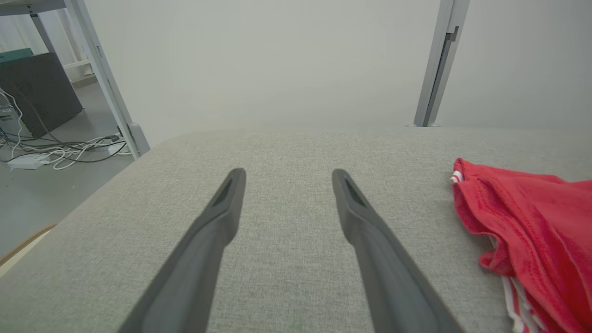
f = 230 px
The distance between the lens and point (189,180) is 30 centimetres.
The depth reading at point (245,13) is 60 centimetres.
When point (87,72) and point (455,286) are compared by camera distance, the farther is point (87,72).
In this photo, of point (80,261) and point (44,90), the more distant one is point (44,90).
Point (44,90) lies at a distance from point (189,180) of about 208 centimetres.
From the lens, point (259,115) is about 77 centimetres away.
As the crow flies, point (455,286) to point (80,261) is 33 centimetres.
